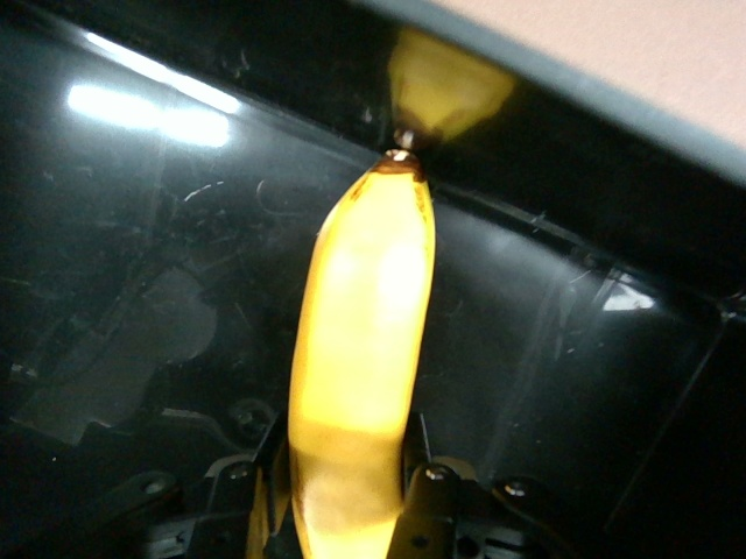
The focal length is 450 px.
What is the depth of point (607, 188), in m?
0.10
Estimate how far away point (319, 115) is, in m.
0.14
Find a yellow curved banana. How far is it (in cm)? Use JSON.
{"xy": [366, 297], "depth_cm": 12.0}
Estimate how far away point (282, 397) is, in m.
0.17
